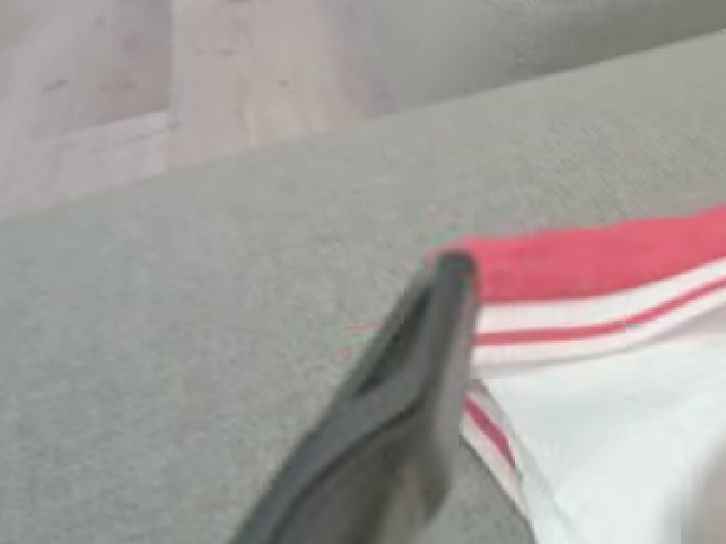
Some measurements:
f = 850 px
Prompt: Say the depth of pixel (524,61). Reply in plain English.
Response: Maybe 508 millimeters.

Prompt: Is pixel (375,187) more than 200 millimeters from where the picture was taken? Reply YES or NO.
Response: YES

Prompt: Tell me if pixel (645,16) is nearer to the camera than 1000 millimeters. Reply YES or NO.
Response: YES

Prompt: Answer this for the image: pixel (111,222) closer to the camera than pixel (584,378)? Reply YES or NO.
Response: NO

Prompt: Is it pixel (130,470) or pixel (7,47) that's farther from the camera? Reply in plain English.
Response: Pixel (7,47), it's more distant.

